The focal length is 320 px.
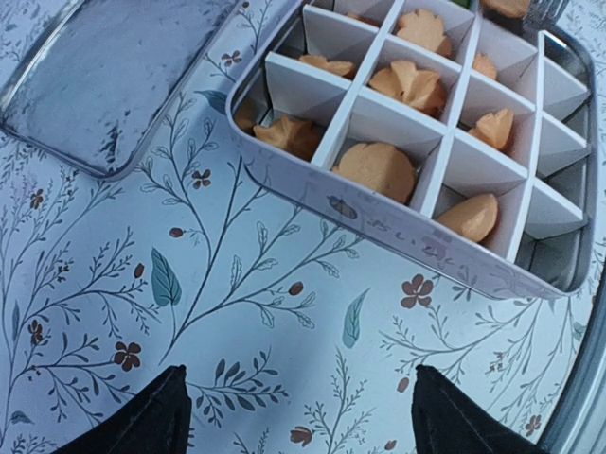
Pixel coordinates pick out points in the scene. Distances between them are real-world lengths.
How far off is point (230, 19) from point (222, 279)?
18.3cm

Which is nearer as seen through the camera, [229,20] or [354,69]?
[354,69]

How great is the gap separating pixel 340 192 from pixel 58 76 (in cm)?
24.6

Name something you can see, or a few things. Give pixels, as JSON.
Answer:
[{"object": "divided box", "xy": [379, 226]}]

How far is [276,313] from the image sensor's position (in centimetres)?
15.9

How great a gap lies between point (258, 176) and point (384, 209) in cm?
7.0

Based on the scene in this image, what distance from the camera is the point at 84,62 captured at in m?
0.193

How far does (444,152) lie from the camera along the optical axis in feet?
0.408

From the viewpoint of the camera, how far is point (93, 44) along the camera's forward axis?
0.196 m

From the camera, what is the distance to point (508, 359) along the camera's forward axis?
15.2 cm

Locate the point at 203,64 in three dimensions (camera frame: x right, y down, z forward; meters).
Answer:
(-0.065, -0.106, 0.192)

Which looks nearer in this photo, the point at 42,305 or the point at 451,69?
the point at 451,69

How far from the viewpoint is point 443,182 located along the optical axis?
0.162 m

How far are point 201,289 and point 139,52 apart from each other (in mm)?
174

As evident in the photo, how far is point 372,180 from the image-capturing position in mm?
151

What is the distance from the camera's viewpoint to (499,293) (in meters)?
0.148

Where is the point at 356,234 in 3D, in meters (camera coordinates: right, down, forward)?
(0.029, 0.006, 0.168)
